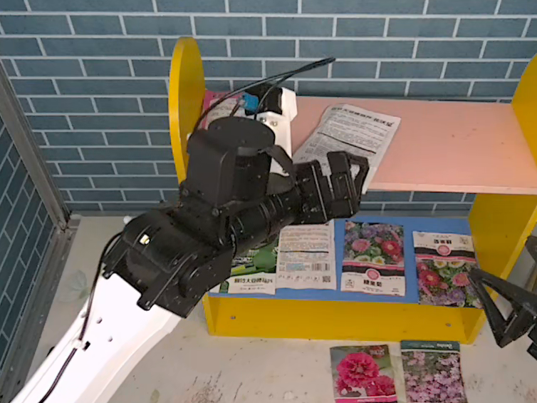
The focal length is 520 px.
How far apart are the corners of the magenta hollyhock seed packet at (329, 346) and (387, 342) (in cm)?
11.2
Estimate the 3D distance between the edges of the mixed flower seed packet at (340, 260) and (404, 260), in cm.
11.6
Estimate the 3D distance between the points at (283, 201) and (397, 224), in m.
0.549
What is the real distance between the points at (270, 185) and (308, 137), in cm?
26.6
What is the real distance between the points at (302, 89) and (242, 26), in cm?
16.6
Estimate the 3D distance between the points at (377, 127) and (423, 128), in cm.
6.8
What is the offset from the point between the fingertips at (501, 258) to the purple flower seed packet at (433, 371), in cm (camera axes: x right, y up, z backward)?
3.6, -20.5, -40.2
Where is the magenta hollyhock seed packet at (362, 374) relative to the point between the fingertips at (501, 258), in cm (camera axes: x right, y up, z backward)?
-9.2, -21.4, -41.1
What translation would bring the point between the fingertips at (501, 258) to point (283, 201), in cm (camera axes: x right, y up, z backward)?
-23.3, 5.6, 4.7
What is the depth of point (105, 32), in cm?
93.3
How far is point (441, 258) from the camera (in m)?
0.971
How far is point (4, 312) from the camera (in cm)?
104.0
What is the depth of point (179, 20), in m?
0.917
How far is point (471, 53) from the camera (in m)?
0.968
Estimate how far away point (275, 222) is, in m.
0.507
